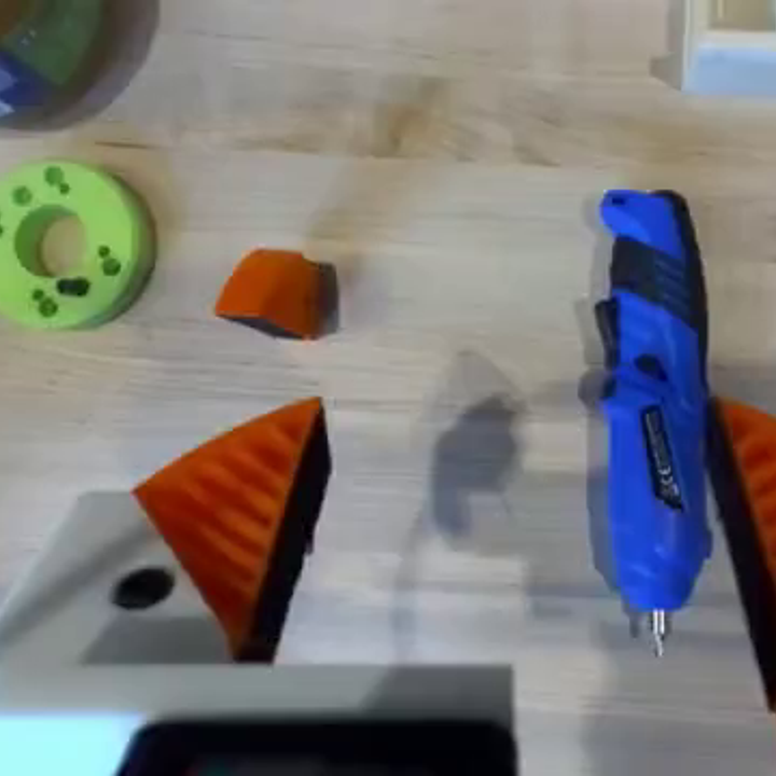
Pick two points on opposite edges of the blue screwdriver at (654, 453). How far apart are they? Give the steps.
Actual span: about 23.0 cm
Edges: (648, 192), (659, 653)
Span in pixels = sqrt((659 - 648)^2 + (653 - 192)^2) = 461 px
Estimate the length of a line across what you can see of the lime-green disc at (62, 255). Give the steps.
Actual span: about 8.6 cm
Edges: (62, 162), (62, 328)
Span in pixels = 328 - 162 = 166 px
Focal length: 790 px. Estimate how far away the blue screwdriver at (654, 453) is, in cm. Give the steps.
Distance = focal length * actual span / span in pixels = 790 * 23.0 / 461 = 39.4 cm
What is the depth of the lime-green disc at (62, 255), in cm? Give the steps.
Distance = focal length * actual span / span in pixels = 790 * 8.6 / 166 = 40.9 cm
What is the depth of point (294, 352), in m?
0.42
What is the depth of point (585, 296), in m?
0.42
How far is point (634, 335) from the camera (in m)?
0.38
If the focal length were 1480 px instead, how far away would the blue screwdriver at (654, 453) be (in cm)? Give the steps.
Distance = focal length * actual span / span in pixels = 1480 * 23.0 / 461 = 73.8 cm
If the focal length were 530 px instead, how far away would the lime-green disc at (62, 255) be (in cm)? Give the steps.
Distance = focal length * actual span / span in pixels = 530 * 8.6 / 166 = 27.5 cm
